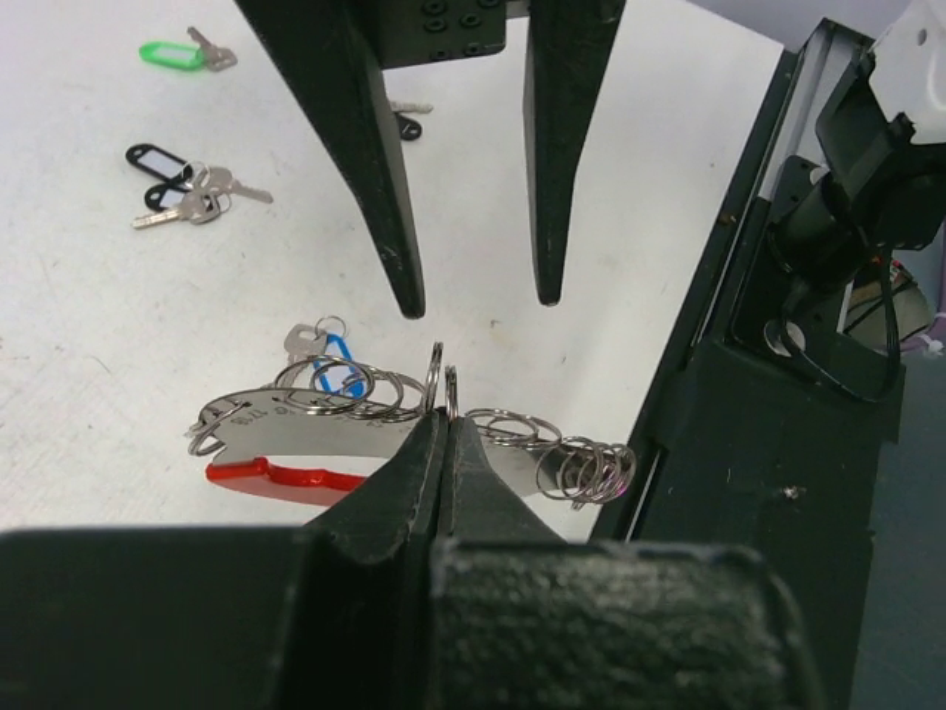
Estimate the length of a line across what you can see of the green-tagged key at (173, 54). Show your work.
Actual size ≈ 5.0 cm
Endpoints: (139, 48), (204, 61)
Size in the image = sqrt((204 - 139)^2 + (61 - 48)^2) = 66 px
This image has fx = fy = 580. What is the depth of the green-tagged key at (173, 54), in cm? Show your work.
Depth = focal length * actual size / size in the image = 580 * 5.0 / 66 = 43.9 cm
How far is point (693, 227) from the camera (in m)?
0.431
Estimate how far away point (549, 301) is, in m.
0.166
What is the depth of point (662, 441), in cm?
35.6
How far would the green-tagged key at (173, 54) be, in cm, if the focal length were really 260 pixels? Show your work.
Depth = focal length * actual size / size in the image = 260 * 5.0 / 66 = 19.7 cm
